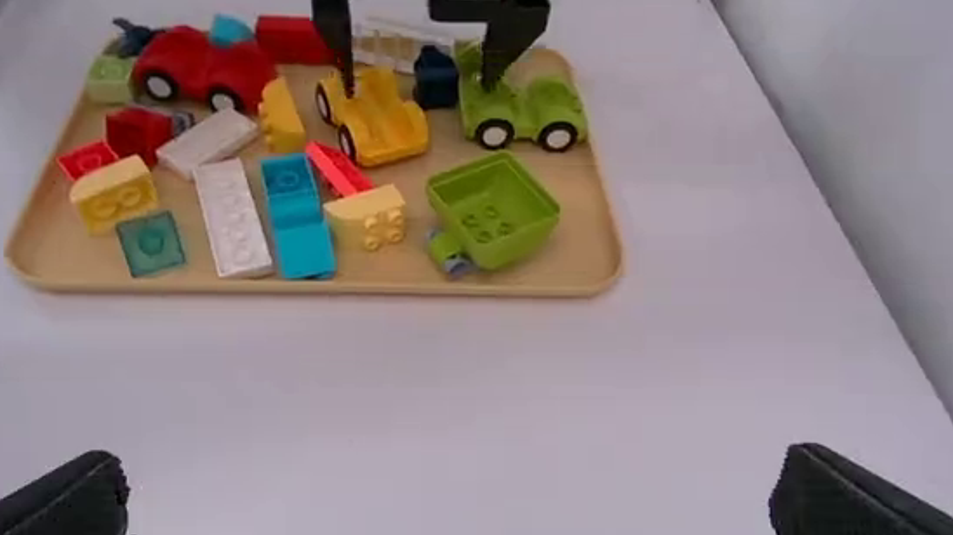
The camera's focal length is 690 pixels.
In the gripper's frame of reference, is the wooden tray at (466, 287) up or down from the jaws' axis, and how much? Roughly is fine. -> Down by 0.14 m.
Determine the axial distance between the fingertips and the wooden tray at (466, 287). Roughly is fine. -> Roughly 0.29 m.
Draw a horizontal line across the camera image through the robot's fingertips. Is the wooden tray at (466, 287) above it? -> Yes.
